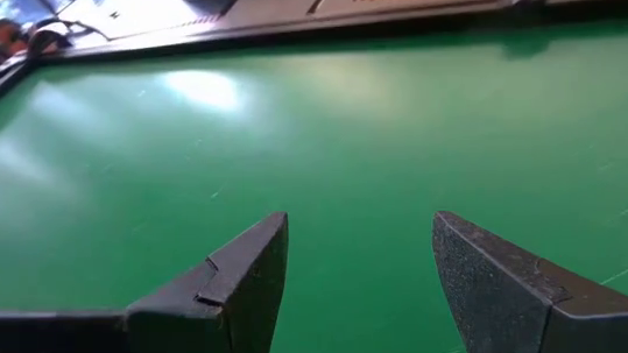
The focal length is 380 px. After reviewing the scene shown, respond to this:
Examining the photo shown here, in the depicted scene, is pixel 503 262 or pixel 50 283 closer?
pixel 503 262

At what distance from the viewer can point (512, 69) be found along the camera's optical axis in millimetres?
217

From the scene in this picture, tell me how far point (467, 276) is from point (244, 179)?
18.4 cm

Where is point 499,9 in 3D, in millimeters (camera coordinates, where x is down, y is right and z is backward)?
(-110, 122, -239)

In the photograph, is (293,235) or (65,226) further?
(65,226)

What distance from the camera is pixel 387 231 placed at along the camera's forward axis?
18.3 centimetres

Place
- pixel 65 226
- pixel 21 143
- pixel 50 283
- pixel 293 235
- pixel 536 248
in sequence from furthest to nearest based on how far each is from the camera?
pixel 21 143 > pixel 65 226 > pixel 50 283 > pixel 293 235 > pixel 536 248

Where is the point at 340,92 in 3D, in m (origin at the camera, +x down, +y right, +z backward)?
(-0.060, 0.019, -0.267)

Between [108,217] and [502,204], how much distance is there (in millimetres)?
261

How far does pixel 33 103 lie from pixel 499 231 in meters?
0.60

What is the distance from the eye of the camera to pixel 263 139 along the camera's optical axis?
26.7cm

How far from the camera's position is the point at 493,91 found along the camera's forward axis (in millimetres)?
212

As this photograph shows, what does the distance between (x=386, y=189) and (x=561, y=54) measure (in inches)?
5.17

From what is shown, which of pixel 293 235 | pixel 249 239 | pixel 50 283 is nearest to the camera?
pixel 249 239

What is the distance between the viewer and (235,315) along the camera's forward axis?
0.07 meters

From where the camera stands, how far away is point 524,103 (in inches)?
7.79

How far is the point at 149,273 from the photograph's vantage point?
0.750ft

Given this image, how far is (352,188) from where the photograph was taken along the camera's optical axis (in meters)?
0.21

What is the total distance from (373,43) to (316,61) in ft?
0.16

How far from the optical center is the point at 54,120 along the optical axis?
446mm

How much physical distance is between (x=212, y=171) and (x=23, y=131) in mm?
345

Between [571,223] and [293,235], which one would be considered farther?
[293,235]

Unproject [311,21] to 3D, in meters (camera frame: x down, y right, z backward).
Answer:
(-0.138, -0.002, -0.333)
